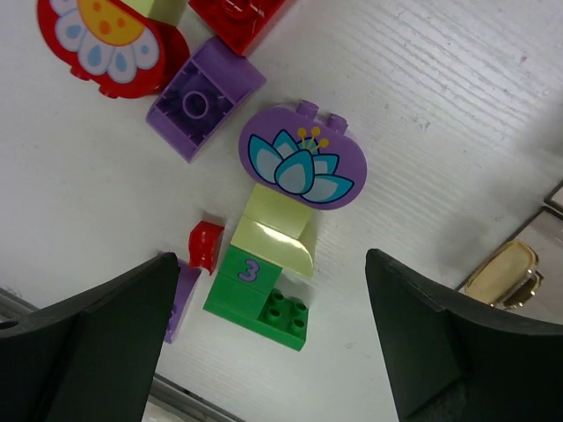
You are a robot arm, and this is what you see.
Query: Which of point 397,344 and point 91,208 is the camera farther from?
[A] point 91,208
[B] point 397,344
Result: A
Query: I need to know which is nearer the camera, point 138,317 or point 76,293.
[A] point 138,317
[B] point 76,293
Result: A
Query: Going by depth from the camera, is point 453,63 the nearer one relative to point 186,352?
[A] Yes
[B] No
Result: A
